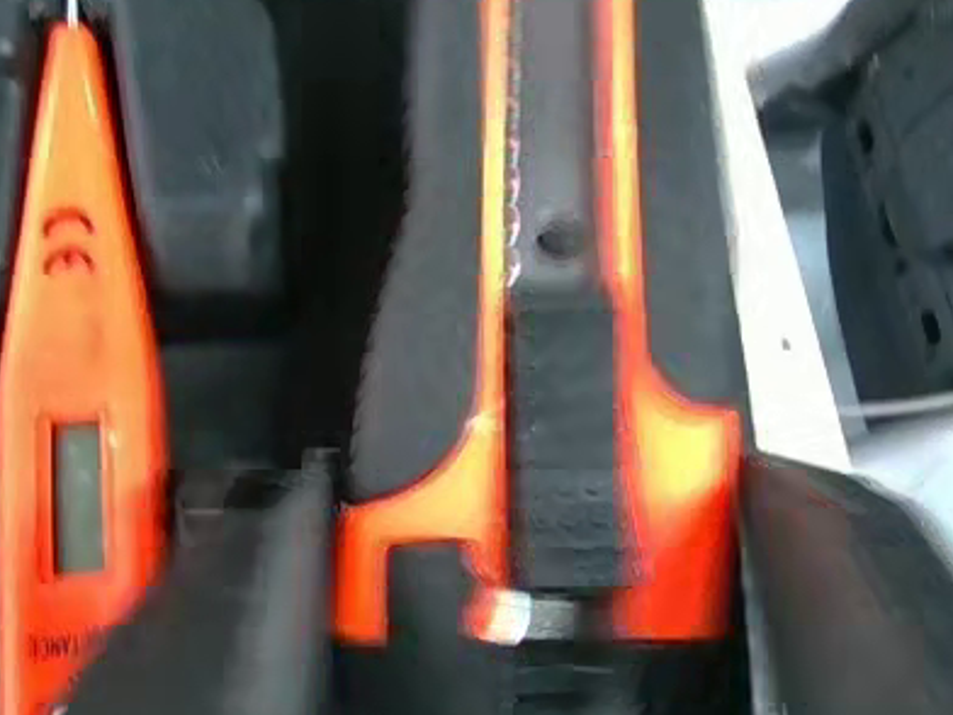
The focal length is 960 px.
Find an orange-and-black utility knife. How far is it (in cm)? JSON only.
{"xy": [550, 424], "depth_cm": 9.6}
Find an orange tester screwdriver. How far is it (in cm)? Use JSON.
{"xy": [81, 404], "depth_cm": 10.0}
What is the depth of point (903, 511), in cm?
8.5
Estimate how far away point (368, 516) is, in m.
0.096
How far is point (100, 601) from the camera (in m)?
0.094
